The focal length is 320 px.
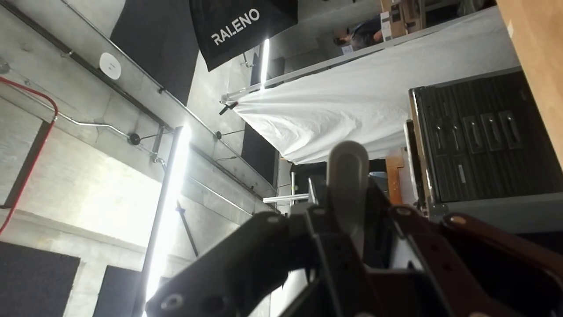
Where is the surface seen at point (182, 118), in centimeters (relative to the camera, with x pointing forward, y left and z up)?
(327.6, 101.5, 42.2)

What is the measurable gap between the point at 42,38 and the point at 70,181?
98.5 centimetres

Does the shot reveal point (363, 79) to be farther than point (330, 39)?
No

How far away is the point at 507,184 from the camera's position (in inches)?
53.61

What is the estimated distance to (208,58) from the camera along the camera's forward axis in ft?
3.616

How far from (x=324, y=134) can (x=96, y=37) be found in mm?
1932

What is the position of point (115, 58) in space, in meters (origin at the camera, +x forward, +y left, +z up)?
(2.640, 1.366, 0.826)

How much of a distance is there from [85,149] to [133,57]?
994 mm

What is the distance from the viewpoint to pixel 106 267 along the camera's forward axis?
2.216m

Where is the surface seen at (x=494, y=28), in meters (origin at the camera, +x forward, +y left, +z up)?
(1.667, -1.090, 0.678)

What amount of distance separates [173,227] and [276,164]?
2187mm

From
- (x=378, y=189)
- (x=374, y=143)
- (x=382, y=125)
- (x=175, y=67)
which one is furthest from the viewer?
(x=175, y=67)

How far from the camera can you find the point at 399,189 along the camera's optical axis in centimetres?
216.2

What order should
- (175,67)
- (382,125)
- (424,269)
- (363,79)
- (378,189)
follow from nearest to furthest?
(424,269) < (378,189) < (363,79) < (382,125) < (175,67)

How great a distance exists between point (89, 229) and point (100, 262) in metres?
0.258

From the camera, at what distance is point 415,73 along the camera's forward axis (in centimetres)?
187.2

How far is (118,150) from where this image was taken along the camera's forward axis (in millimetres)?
2540

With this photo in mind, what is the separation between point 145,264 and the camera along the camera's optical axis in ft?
6.907

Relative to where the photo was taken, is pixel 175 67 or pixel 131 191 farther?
pixel 175 67

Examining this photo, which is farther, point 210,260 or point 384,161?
point 384,161

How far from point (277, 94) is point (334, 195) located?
80.99 inches

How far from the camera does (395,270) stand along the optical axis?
0.098 m

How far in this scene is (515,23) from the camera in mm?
508
